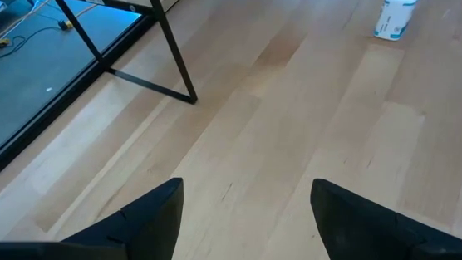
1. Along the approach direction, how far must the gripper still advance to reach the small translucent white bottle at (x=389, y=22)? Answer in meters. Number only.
0.311
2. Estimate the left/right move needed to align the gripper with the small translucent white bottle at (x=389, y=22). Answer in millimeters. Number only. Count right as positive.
220
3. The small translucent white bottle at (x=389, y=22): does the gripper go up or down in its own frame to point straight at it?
up
